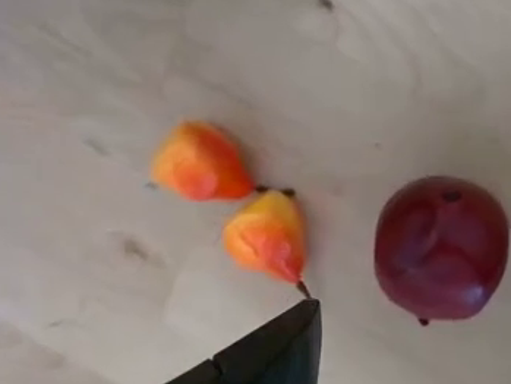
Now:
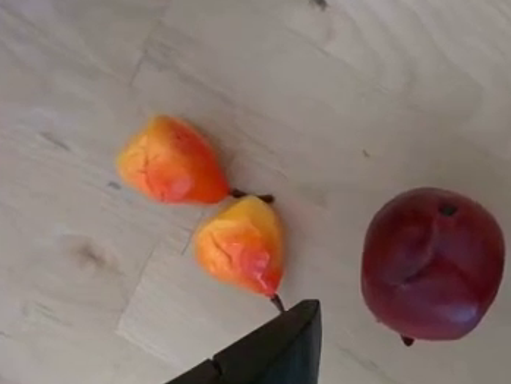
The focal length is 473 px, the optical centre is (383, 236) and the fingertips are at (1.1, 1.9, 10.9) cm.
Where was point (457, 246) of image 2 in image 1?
[461, 231]
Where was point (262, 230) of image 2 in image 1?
[283, 222]
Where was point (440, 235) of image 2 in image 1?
[444, 220]
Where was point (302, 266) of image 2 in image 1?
[323, 252]
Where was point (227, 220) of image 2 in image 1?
[251, 214]
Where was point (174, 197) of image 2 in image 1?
[204, 195]
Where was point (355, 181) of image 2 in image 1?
[368, 172]
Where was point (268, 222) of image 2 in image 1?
[289, 214]
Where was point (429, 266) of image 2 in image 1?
[435, 250]
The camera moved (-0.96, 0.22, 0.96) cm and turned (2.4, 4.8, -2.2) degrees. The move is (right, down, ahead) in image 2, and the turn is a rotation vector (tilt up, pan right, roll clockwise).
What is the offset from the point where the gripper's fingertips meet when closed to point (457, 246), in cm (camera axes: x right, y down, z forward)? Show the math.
Match in image 1: (461, 231)
Lens distortion: small
Corrected for the turn = (461, 231) rotated by (-2.4, -4.8, 2.2) degrees = (421, 253)
Parallax in x = 421 - 457 = -36 px
Pixels from centre = 421 - 383 = 38 px
Depth = (focal length * move right - pixels from centre * move ahead) / parallax = (473 * (-0.96) - 38 * 0.96) / (-36) = (-454.08 - 36.48) / (-36) = -490.56 / (-36) = 13.6 cm
Right of the camera = (x - centre x) * depth / focal length = (457 - 383) * 13.6 / 473 = 2.1 cm
Down from the camera = (y - centre y) * depth / focal length = (246 - 236) * 13.6 / 473 = 0.3 cm
From the fingertips = (right, down, depth) - fingertips = (2.1, 0.3, 13.6) - (1.1, 1.9, 10.9) = (1.0, -1.6, 2.7) cm
Is that point where the fingertips would close? no
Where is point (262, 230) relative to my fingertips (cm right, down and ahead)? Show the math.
Match in image 1: (283, 222)
Lens distortion: small
Corrected for the turn = (283, 222) rotated by (-2.4, -4.8, 2.2) degrees = (241, 237)
Parallax in x = 241 - 262 = -21 px
Pixels from centre = 241 - 383 = -142 px
Depth = (focal length * move right - pixels from centre * move ahead) / parallax = (473 * (-0.96) - (-142) * 0.96) / (-21) = (-454.08 - (-136.32)) / (-21) = -317.76 / (-21) = 15.1 cm
Right of the camera = (x - centre x) * depth / focal length = (262 - 383) * 15.1 / 473 = -3.9 cm
Down from the camera = (y - centre y) * depth / focal length = (230 - 236) * 15.1 / 473 = -0.2 cm
From the fingertips = (right, down, depth) - fingertips = (-3.9, -0.2, 15.1) - (1.1, 1.9, 10.9) = (-5.0, -2.1, 4.2) cm
Is that point where the fingertips would close? no
